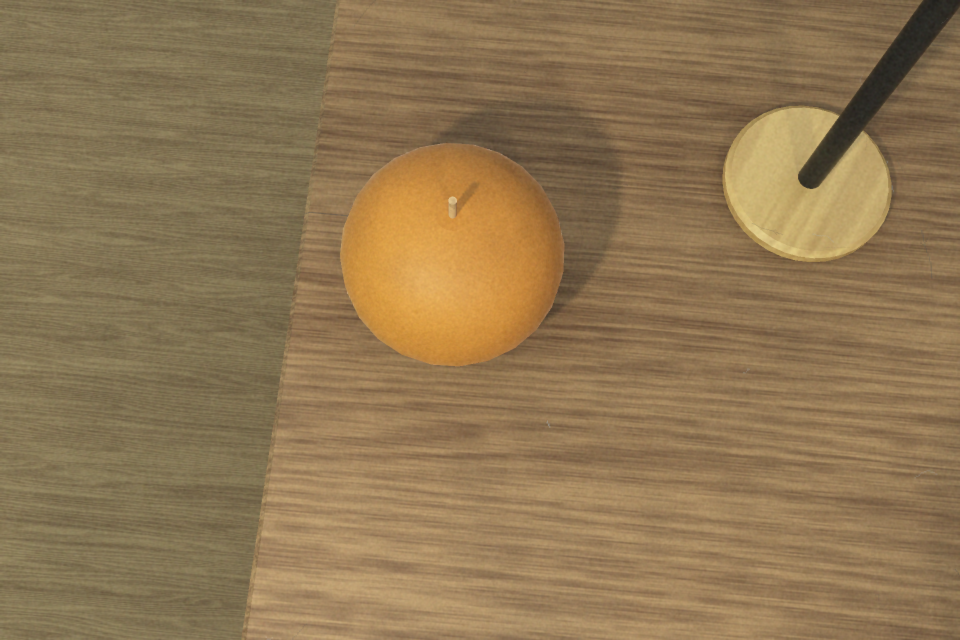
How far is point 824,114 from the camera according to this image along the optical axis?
0.395 meters

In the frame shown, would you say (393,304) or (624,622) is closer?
(393,304)

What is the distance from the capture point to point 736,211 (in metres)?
0.384

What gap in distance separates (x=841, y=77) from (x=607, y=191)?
0.106 meters

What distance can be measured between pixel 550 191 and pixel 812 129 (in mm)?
101

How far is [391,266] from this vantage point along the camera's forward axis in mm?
316

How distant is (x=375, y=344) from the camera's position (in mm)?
372

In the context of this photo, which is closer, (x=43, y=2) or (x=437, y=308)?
(x=437, y=308)

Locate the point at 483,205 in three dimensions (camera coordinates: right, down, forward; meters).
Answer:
(0.001, -0.035, 0.317)

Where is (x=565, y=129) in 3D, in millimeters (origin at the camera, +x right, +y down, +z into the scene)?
(33, -73, 400)

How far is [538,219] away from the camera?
32.5 cm

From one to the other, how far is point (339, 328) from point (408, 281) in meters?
0.067

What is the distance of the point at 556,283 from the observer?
336 millimetres

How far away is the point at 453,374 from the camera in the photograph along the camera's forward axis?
1.212 ft

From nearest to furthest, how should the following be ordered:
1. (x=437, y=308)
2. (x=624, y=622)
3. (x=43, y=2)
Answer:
(x=437, y=308) → (x=624, y=622) → (x=43, y=2)

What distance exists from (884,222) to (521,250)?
0.517ft

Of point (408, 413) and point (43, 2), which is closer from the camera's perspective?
point (408, 413)

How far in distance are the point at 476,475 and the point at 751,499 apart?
0.095 metres

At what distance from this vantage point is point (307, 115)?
3.690ft

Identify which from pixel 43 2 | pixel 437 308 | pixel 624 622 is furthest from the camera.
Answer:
pixel 43 2

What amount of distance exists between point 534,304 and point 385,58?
0.137 meters

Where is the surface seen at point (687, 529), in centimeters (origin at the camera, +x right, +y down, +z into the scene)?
(7.0, 7.1, 35.5)

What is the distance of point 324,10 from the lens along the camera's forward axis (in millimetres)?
1165
